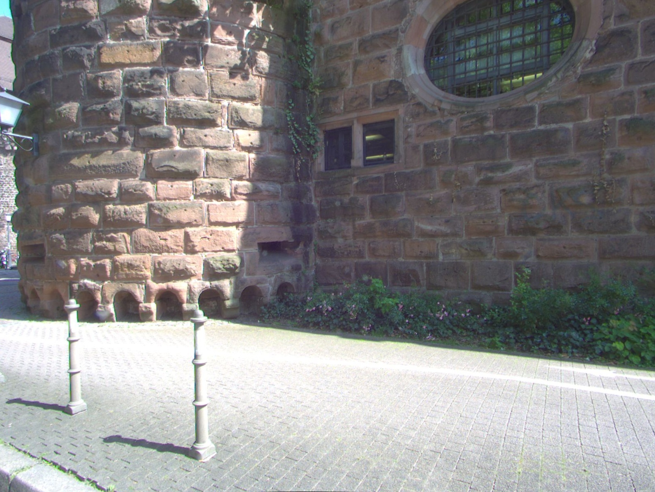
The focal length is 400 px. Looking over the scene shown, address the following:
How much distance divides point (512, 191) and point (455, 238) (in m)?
1.10

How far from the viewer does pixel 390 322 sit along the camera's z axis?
6298 millimetres

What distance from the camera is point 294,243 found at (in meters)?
8.01

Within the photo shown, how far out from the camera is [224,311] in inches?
275

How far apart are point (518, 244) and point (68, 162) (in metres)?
7.53

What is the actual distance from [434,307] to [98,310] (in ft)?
19.6

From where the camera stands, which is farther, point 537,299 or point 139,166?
point 139,166

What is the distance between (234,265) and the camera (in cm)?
689

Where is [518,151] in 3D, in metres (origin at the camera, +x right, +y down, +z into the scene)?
(2.95, -1.41, 6.44)

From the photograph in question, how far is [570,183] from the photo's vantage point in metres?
6.15

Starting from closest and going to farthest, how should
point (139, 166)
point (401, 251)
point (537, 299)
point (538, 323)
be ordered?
point (538, 323), point (537, 299), point (139, 166), point (401, 251)

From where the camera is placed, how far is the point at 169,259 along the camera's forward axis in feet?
21.7

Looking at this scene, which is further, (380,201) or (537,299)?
(380,201)

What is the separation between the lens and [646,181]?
571cm

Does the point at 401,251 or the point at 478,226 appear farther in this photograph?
the point at 401,251

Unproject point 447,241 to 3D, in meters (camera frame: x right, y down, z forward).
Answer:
(2.03, -0.07, 6.98)

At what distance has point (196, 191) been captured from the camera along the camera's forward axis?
6.74 metres

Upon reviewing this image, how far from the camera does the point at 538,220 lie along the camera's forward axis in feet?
20.6

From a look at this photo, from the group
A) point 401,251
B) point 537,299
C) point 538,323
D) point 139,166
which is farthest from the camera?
point 401,251

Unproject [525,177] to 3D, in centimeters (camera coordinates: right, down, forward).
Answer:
(302, -101, 636)

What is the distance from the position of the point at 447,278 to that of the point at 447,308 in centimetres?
89

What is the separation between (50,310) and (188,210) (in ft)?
10.5

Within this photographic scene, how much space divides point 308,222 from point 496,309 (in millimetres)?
3660
